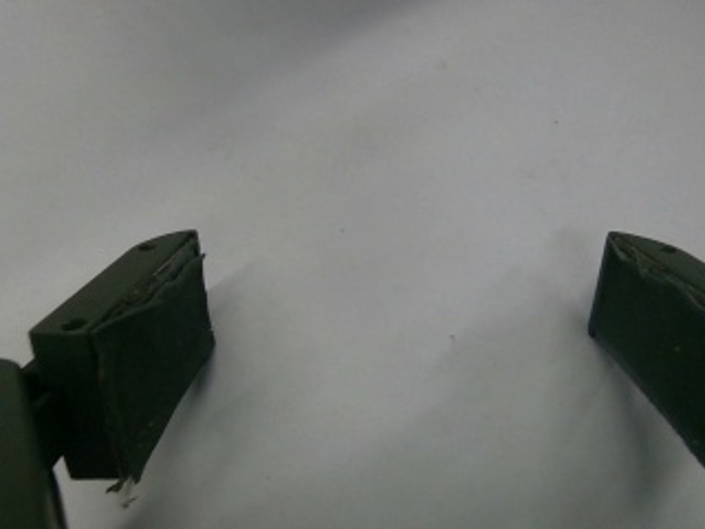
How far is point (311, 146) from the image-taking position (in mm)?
123

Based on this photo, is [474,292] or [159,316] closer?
[159,316]

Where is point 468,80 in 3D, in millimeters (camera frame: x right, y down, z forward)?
(32, -51, 132)

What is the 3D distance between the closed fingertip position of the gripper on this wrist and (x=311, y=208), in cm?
2.9

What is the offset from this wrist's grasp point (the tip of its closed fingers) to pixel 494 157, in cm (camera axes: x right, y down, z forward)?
(2.2, -2.9, 1.0)

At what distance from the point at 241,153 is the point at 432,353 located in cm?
6.9

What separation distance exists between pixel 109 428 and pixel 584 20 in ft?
0.53

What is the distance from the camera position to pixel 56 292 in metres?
0.11

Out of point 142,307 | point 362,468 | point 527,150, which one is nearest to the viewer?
point 142,307

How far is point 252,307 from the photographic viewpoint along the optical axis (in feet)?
0.34

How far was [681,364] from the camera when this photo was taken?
70mm

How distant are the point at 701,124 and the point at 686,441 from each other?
0.314 feet

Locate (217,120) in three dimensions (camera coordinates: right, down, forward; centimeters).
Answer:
(-3.6, -3.8, 12.7)

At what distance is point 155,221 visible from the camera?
0.11 meters

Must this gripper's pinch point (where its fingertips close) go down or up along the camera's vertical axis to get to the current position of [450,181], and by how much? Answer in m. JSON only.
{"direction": "up", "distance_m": 0.022}

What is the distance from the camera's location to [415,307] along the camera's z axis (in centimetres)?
10.3

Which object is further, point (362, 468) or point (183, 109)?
point (183, 109)

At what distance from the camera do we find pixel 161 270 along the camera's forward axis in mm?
77

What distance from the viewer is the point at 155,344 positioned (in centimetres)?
7.2

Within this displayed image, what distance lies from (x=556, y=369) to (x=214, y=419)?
0.228ft

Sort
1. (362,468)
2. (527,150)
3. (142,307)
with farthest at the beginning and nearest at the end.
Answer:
(527,150) → (362,468) → (142,307)

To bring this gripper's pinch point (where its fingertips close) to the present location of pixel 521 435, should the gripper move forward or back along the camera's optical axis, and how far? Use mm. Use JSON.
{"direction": "back", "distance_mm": 19}

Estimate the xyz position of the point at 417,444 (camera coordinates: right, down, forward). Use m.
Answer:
(0.013, 0.035, 0.091)

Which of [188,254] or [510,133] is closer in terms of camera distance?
[188,254]

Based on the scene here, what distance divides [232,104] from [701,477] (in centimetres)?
13.6

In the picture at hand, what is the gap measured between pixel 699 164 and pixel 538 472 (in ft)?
0.30

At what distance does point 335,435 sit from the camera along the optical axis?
0.303 ft
